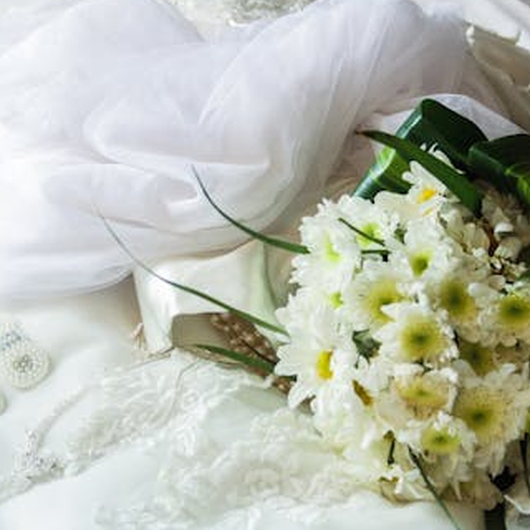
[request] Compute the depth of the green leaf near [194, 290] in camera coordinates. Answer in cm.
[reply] Along the camera's viewing axis, the green leaf near [194, 290] is 80.8 cm out.
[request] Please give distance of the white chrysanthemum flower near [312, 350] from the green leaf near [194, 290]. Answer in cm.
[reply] The real-world distance between the white chrysanthemum flower near [312, 350] and the green leaf near [194, 290] is approximately 9.0 cm.
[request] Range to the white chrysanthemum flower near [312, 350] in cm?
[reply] Measured from the camera, the white chrysanthemum flower near [312, 350] is 74.4 cm away.
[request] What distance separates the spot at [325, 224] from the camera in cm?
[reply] The camera is separated from the spot at [325, 224] by 76.0 cm.
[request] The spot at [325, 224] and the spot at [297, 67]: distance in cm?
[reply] The distance from the spot at [325, 224] to the spot at [297, 67] is 14.1 cm.
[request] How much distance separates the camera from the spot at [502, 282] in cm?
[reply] The estimated depth of the spot at [502, 282] from the camera is 71.6 cm.
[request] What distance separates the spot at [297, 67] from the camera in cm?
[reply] The depth of the spot at [297, 67] is 86.8 cm.
